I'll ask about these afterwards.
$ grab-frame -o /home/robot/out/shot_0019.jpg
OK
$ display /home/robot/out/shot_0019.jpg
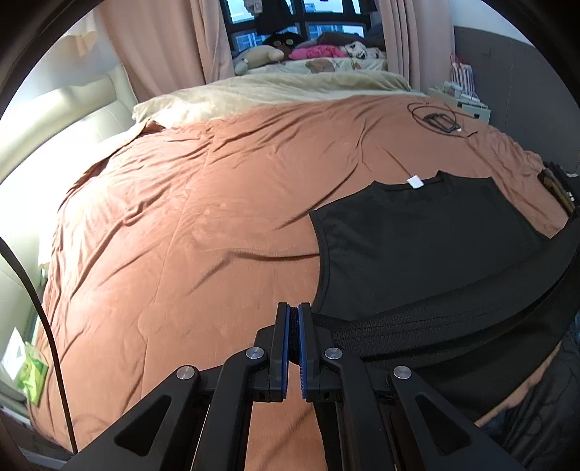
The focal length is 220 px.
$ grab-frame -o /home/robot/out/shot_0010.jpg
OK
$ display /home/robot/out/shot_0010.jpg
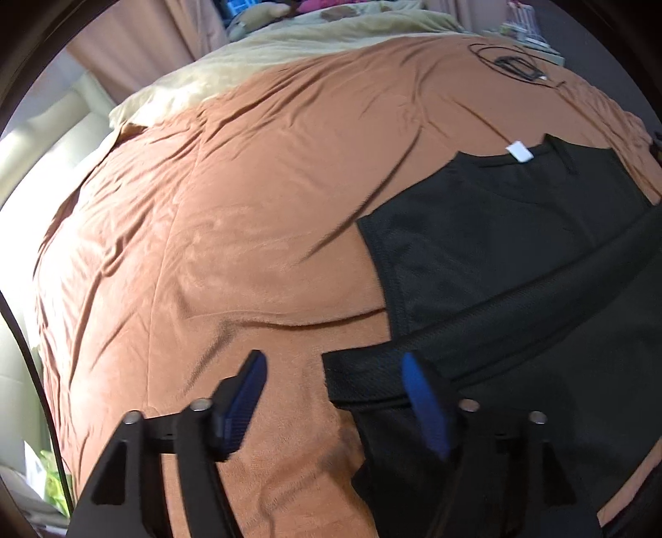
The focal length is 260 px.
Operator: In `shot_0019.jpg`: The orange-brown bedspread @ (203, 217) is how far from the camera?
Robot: 39.2 centimeters
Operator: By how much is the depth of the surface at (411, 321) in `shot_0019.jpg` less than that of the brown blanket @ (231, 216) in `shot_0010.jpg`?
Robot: 15.2 centimeters
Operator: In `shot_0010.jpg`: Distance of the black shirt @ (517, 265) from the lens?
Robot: 15.8 centimeters
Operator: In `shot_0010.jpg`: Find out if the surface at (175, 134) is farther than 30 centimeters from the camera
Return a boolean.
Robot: true
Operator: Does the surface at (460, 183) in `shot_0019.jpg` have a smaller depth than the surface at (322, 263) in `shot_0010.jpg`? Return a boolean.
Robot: false
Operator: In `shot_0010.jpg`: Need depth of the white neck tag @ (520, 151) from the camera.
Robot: 20.6 centimeters
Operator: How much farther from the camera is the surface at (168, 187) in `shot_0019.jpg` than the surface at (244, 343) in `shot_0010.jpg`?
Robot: 31.2 centimeters
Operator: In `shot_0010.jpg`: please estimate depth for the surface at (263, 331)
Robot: 19.3 centimeters
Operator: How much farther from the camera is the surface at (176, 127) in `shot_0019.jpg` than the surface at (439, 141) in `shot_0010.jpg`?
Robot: 47.2 centimeters
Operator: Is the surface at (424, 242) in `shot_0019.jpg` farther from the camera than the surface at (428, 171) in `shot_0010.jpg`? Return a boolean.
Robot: true
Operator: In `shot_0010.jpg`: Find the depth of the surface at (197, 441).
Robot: 5.5 centimeters
